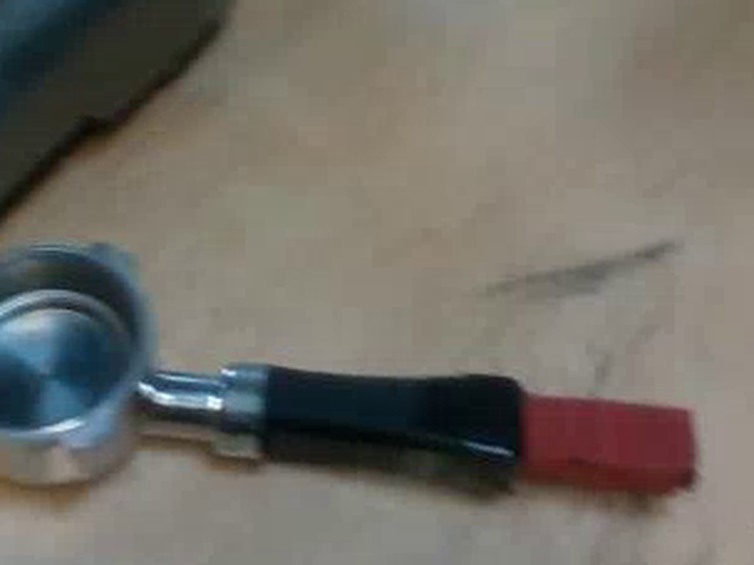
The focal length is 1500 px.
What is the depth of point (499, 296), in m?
0.462
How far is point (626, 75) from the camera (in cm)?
52.1
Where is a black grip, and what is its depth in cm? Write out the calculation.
Pixel: (323, 415)
Edge pixels: (264, 414), (522, 424)
Span in pixels = √((522 - 264)² + (424 - 414)²) = 258 px
Actual span ≈ 6.9 cm
Distance = focal length × actual span / span in pixels = 1500 × 6.9 / 258 = 40.1 cm
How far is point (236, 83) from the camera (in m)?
0.507
